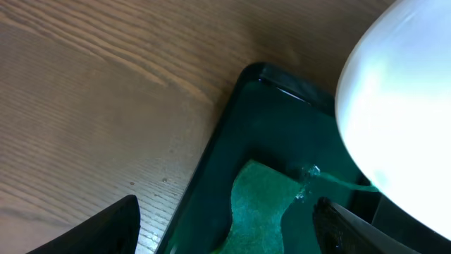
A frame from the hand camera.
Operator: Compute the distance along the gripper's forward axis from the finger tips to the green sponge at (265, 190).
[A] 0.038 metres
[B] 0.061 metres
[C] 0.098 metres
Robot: C
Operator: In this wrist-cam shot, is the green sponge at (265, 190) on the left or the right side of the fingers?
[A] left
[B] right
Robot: B
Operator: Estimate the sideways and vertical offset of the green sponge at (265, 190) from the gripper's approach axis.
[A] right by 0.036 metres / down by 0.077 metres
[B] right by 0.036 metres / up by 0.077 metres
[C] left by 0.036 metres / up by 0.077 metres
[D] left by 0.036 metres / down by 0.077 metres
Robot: A
